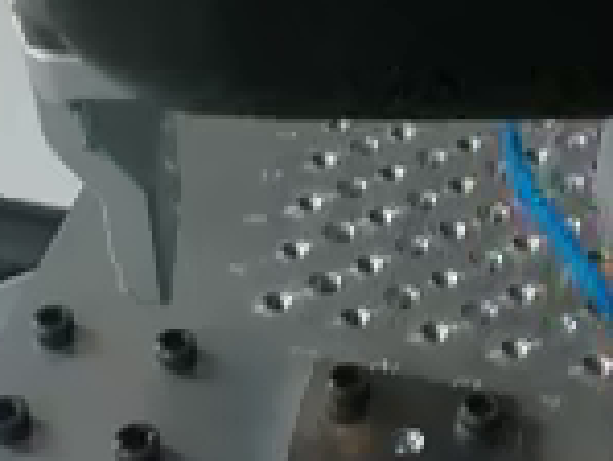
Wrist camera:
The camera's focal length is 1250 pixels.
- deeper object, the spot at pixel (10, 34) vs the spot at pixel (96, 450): The spot at pixel (10, 34)
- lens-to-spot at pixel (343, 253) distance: 0.331 metres
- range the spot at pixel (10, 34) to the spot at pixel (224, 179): 1.310 metres
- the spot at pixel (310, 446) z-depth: 0.276 metres
